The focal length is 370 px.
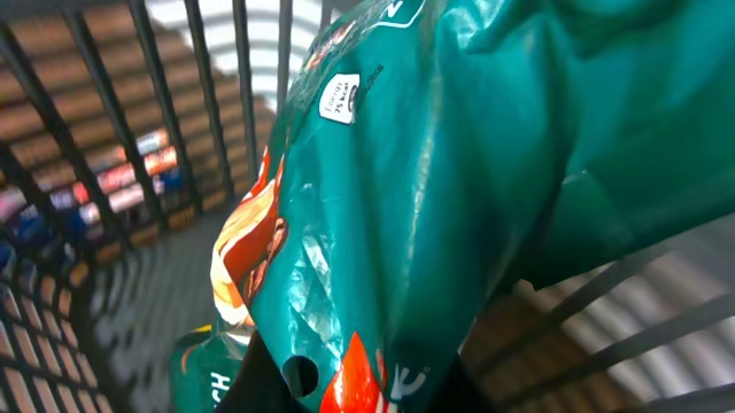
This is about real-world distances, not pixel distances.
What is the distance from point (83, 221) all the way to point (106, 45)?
138 millimetres

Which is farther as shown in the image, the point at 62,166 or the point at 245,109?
the point at 245,109

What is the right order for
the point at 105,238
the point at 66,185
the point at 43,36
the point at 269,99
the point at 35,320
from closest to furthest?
the point at 43,36, the point at 35,320, the point at 66,185, the point at 105,238, the point at 269,99

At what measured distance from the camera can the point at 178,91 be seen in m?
0.290

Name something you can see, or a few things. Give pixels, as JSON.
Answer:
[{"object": "bag", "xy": [459, 195]}]

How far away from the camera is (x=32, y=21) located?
205mm

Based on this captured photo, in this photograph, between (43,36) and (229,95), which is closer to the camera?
(43,36)

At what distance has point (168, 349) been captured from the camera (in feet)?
1.000

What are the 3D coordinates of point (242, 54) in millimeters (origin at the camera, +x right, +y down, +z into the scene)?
(-102, -126, 311)

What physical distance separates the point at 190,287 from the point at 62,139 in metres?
0.156

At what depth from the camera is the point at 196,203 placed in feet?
1.206

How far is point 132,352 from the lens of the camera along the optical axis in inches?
11.78

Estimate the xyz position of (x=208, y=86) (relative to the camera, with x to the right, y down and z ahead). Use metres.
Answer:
(-0.129, -0.098, 0.307)

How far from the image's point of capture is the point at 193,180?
1.150 ft

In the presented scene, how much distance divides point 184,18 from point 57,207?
0.535ft

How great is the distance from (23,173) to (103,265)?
0.105m

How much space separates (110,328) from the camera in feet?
1.009

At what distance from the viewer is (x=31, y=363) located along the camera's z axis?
8.17 inches
